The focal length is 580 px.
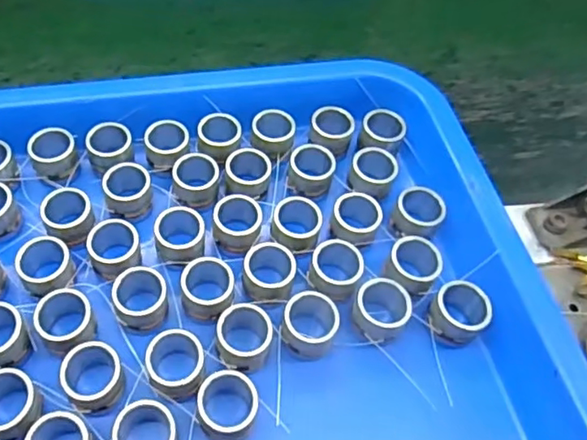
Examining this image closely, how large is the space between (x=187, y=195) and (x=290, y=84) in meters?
0.098

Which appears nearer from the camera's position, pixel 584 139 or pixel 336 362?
pixel 336 362

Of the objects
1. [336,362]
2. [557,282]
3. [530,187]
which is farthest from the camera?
[530,187]

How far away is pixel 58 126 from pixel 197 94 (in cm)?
8.1

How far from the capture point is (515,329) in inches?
11.22

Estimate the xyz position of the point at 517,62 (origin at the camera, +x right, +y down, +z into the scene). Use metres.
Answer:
(0.164, -0.117, 0.437)

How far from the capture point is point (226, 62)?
0.408 metres

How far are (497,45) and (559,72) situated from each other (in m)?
0.048

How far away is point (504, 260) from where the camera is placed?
291mm

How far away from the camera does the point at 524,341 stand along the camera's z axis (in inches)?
11.03

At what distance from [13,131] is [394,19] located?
1.004ft

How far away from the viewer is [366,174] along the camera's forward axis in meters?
0.326

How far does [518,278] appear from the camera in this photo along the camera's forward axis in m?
0.287

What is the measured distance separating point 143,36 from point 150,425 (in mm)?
277

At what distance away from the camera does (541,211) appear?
1.151ft

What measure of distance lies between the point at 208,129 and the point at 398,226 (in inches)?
4.63

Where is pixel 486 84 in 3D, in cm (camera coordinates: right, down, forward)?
(13.6, -9.7, 42.1)

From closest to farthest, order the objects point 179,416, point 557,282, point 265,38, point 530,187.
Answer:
point 179,416 < point 557,282 < point 530,187 < point 265,38

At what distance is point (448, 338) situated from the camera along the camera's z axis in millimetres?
290

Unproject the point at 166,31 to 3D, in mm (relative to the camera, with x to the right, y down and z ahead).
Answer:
(-95, -142, 417)

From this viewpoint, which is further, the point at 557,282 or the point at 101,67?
the point at 101,67

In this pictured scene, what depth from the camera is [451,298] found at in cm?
30.6

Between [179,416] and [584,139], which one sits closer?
[179,416]
